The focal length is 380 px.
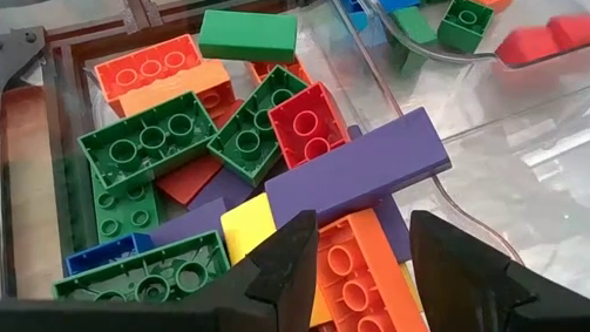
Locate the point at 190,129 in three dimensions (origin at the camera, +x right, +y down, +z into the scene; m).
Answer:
(-0.057, -0.020, 0.212)

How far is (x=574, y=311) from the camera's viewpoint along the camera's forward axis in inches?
2.09

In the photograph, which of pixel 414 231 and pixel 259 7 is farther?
pixel 259 7

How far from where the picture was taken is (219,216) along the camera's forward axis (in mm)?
188

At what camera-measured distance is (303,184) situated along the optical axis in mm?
160

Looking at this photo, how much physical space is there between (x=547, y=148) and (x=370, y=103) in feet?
0.419

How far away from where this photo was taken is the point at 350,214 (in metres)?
0.162

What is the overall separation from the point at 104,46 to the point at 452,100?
0.252 metres

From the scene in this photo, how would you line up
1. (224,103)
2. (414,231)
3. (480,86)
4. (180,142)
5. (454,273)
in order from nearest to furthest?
(454,273), (414,231), (180,142), (224,103), (480,86)

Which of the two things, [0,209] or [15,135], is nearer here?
[0,209]

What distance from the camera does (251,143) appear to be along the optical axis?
21.9cm

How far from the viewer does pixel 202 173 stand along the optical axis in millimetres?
229

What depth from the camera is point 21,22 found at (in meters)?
0.276

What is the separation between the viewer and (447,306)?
78mm

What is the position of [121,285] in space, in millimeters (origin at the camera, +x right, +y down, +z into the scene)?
(-75, 52, 169)

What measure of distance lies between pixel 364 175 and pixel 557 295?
0.094 meters

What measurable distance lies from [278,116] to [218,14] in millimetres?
101
